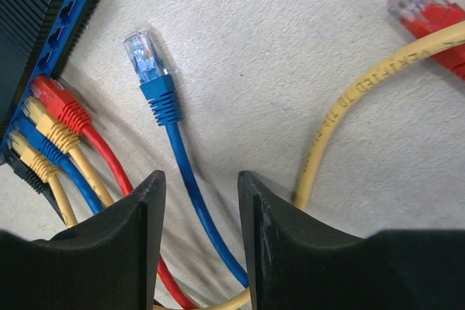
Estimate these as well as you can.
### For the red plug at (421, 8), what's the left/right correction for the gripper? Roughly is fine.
That's 7 cm right.

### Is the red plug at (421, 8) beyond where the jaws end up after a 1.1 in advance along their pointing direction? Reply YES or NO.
NO

